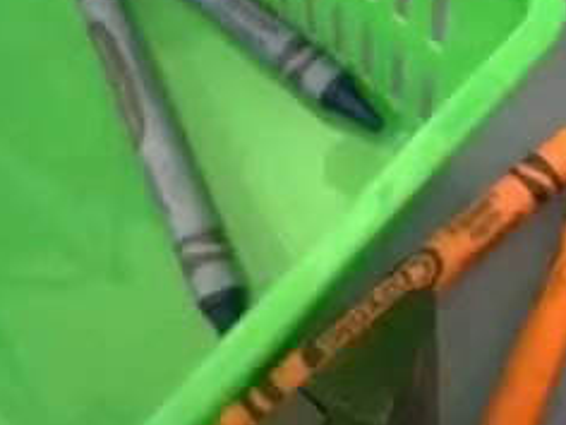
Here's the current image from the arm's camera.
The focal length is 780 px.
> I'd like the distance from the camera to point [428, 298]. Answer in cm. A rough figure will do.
About 10 centimeters.
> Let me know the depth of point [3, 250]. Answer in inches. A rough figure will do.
It's 6 inches away.
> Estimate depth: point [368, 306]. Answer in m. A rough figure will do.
Maybe 0.13 meters.
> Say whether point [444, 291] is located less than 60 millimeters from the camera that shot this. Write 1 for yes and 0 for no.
0
